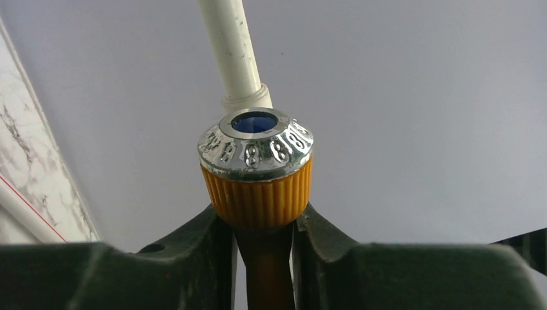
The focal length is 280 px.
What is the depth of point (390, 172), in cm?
66.5
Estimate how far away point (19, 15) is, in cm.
51.3
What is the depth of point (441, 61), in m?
0.61
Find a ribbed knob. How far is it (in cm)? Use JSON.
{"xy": [255, 148], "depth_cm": 8.5}
